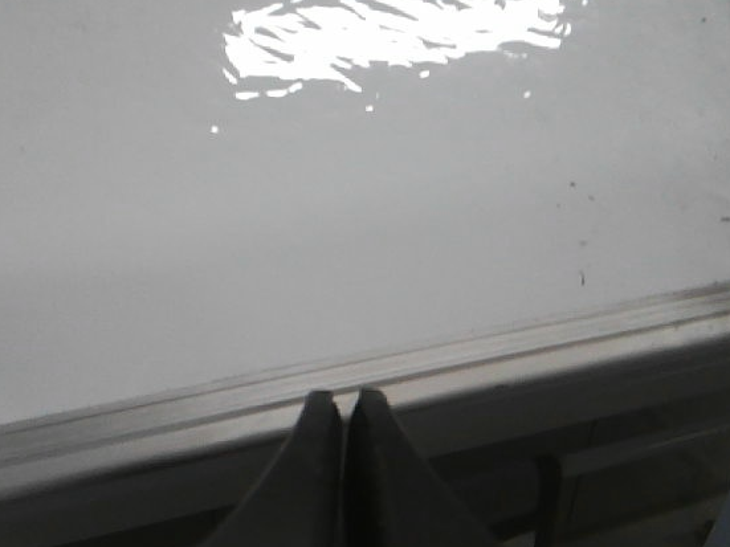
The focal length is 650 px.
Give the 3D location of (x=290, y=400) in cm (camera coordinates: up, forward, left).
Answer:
(-3.8, 19.4, 2.2)

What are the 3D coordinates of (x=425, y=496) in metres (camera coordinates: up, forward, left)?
(-0.027, 0.081, -0.007)

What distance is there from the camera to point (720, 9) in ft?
0.810

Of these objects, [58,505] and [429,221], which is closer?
[58,505]

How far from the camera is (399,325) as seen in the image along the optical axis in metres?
0.204

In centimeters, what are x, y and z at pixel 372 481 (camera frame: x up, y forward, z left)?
(-2.6, 8.4, -0.1)

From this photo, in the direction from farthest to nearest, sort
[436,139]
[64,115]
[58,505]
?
[436,139]
[64,115]
[58,505]

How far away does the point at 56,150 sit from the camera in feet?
0.628

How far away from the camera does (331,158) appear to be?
0.209 meters

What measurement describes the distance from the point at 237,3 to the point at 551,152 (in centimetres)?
11.6

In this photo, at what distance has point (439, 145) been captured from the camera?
217mm

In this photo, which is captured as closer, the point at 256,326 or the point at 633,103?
the point at 256,326

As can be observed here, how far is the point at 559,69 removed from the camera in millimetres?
230

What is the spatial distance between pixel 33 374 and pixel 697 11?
25.7 cm

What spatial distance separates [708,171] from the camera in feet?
0.772

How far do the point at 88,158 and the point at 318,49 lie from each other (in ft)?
0.265

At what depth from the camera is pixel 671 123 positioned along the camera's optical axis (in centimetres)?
23.5

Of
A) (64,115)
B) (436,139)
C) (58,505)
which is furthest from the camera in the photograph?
(436,139)

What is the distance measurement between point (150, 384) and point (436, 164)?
4.43 inches

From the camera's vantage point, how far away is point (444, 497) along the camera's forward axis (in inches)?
3.18

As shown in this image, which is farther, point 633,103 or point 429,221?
point 633,103

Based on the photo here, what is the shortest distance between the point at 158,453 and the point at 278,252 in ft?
0.219

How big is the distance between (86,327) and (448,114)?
0.433ft
